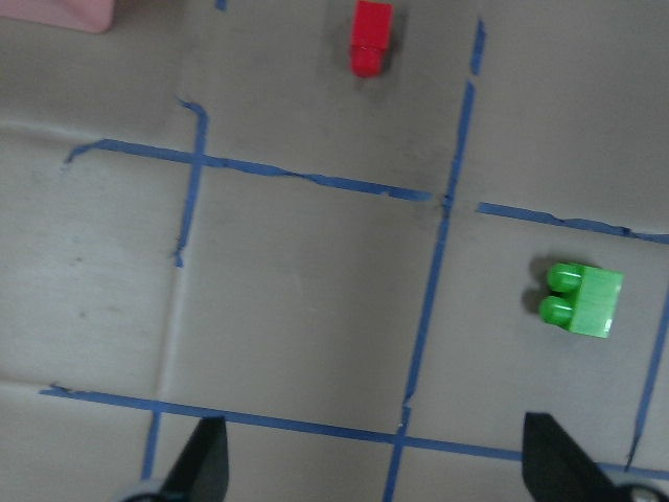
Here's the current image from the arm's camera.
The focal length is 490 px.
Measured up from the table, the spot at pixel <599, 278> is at 1.4 in.
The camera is 18.2 in above the table.
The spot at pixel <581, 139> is 0.0 in above the table.
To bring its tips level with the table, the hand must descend 12.2 in.
